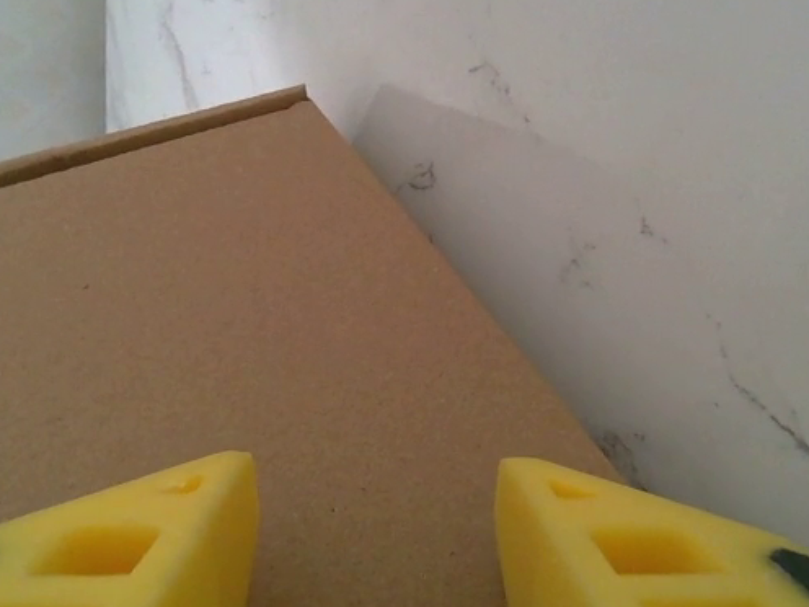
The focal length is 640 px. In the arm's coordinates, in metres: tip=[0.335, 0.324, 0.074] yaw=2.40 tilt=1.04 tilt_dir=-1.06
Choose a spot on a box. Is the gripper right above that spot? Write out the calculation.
Box: at (88, 315)
Spot straight below the gripper: (548, 430)
Gap right in the picture ≈ -0.059 m
Gap up in the picture ≈ 0.016 m
Picture right, in the arm's axes = (cos(yaw), sin(yaw)) = (cos(2.40), sin(2.40)) = (-0.737, 0.675)
Picture up, in the arm's axes = (-sin(yaw), cos(yaw)) = (-0.675, -0.737)
Move = gap right * picture right + gap up * picture up = -0.059 * (-0.737, 0.675) + 0.016 * (-0.675, -0.737) = (0.033, -0.052) m
New position = tip + move = (0.335, 0.324) + (0.033, -0.052) = (0.368, 0.272) m
Distance to move = sqrt(0.033^2 + (-0.052)^2) = 0.062 m
Lined up (within 0.02 m)? 0.062 >= 0.02, so no
